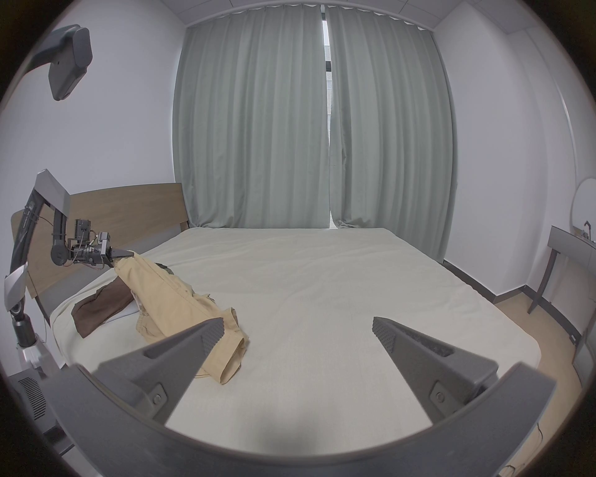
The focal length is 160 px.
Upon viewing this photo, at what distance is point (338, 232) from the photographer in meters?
1.328

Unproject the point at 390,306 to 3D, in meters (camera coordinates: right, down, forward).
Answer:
(0.304, 0.223, 0.462)

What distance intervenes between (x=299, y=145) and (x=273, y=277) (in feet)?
3.673

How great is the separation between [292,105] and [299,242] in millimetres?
1162

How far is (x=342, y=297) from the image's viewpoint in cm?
53.2

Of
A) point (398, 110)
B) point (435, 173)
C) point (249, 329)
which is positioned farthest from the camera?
point (435, 173)

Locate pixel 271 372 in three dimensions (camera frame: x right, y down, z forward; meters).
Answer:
(-0.058, 0.290, 0.288)

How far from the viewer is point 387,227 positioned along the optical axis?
1444 mm

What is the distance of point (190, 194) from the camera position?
55.11 inches

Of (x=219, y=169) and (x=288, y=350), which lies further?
(x=219, y=169)

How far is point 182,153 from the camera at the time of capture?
122.8 centimetres

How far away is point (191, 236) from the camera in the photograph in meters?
1.230

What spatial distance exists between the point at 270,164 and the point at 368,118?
3.097 feet

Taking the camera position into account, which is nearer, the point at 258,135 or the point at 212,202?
the point at 258,135

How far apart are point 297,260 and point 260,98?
4.574 ft

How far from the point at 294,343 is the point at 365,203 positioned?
1.314m

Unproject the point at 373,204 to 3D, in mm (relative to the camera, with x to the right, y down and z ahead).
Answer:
(694, -318, 1370)

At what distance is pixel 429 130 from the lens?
1051mm

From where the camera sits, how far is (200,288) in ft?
1.870

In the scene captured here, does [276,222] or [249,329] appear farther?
[276,222]

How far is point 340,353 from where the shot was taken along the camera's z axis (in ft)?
1.066

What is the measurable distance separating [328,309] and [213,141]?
5.260 ft

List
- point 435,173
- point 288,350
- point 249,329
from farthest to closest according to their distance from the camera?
point 435,173, point 249,329, point 288,350
